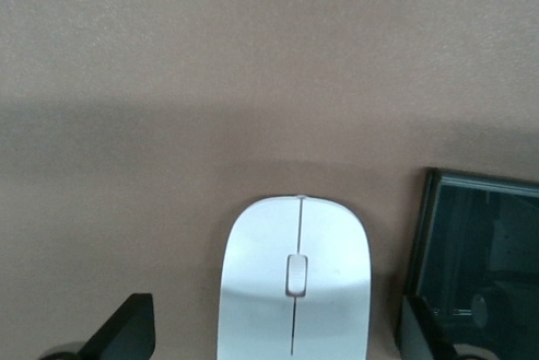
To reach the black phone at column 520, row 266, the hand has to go right.
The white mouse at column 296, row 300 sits 1.9 cm from the gripper's fingertips.
